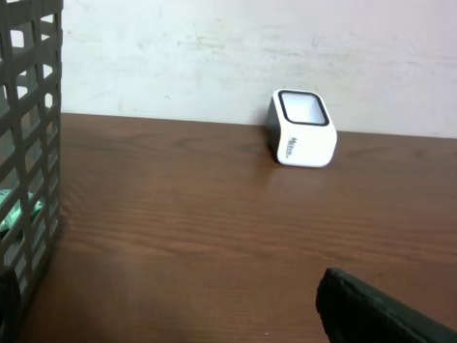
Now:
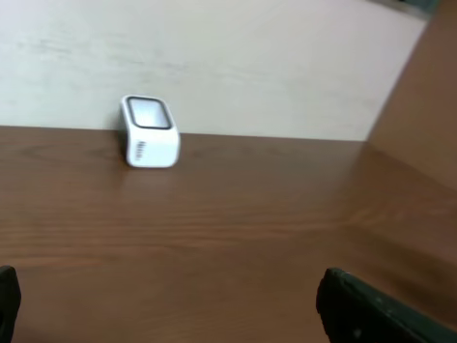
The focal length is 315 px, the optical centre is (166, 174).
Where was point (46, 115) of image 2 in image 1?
[196, 109]
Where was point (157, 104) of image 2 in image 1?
[313, 99]
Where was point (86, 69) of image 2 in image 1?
[238, 63]
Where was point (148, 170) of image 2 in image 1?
[298, 169]
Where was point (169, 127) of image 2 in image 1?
[325, 123]
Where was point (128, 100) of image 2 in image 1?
[281, 94]
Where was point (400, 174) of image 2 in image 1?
out of view
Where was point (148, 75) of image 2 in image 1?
[302, 67]
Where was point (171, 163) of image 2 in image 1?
[325, 163]
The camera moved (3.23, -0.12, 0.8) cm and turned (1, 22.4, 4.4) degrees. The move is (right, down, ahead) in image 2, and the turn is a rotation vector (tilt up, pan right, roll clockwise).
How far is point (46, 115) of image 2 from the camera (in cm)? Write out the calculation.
Same point in image 1: (196, 109)
Lens distortion: small
Without the rotation = (196, 109) rotated by (-1, -22.4, -4.4) degrees = (65, 115)
Shift in x = 65 - 46 = 19 px
Pixels from centre = 65 - 166 = -101 px
Depth = (focal length · move right - pixels from centre · move ahead) / shift = (315 · 3.23 - (-101) · 0.8) / 19 = (1017.45 - (-80.8)) / 19 = 1098.25 / 19 = 57.8 cm
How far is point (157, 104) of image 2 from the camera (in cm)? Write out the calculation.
Same point in image 1: (313, 99)
Lens distortion: small
Without the rotation = (313, 99) rotated by (-1, -22.4, -4.4) degrees = (175, 106)
Shift in x = 175 - 157 = 18 px
Pixels from centre = 175 - 166 = 9 px
Depth = (focal length · move right - pixels from centre · move ahead) / shift = (315 · 3.23 - 9 · 0.8) / 18 = (1017.45 - 7.2) / 18 = 1010.25 / 18 = 56.1 cm
